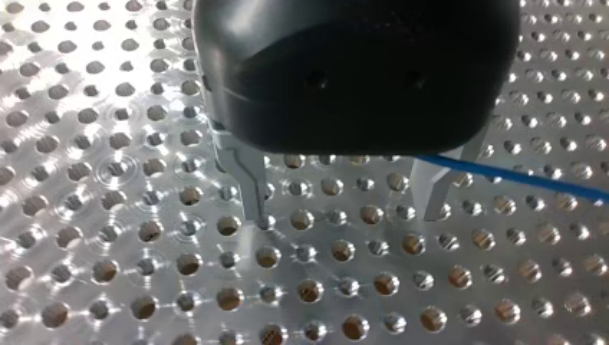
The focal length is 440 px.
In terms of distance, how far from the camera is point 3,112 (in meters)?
0.185

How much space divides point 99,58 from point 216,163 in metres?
0.080

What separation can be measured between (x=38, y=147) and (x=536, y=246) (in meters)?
0.205

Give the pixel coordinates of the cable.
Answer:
[517, 177]

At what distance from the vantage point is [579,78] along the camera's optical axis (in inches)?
8.87

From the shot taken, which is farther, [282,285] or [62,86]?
[62,86]

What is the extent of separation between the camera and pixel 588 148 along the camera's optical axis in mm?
202

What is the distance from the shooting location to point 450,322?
0.156m

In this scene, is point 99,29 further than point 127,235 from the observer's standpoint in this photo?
Yes

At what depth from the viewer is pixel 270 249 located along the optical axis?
0.541ft

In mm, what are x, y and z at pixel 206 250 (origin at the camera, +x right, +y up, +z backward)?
(-38, -24, -162)

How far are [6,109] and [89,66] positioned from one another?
0.039 m

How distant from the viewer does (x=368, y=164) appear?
0.187m

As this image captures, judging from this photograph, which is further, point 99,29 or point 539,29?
point 539,29

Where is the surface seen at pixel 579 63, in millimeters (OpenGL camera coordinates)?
(142, 64, -231)

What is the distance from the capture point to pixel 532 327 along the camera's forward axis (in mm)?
158

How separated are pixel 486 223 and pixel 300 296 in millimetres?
82

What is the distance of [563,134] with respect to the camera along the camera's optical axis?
205 mm
